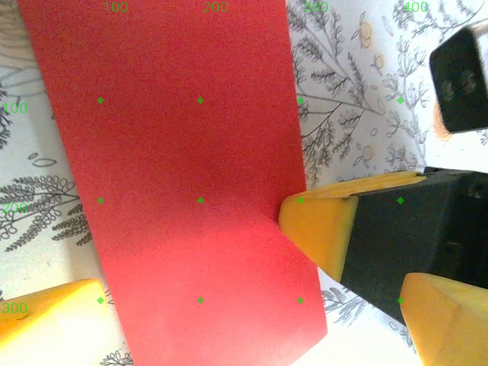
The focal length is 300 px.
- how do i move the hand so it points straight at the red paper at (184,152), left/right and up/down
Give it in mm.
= 27 to the left / 32 up
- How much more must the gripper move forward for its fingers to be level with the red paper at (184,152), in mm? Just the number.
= 41
